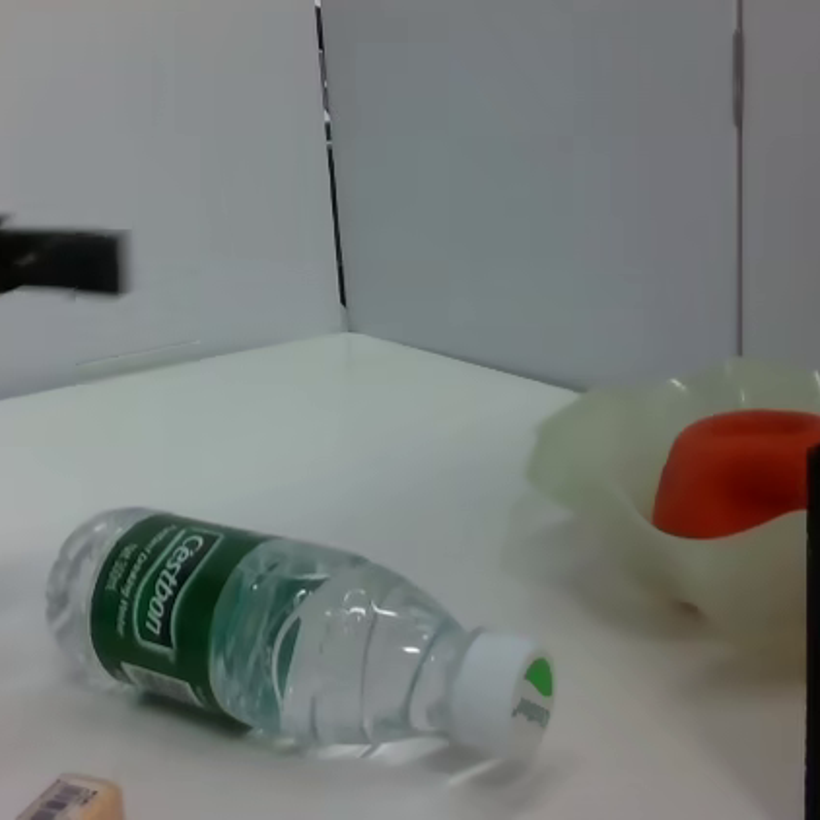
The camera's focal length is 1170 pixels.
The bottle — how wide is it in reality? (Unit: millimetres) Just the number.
61
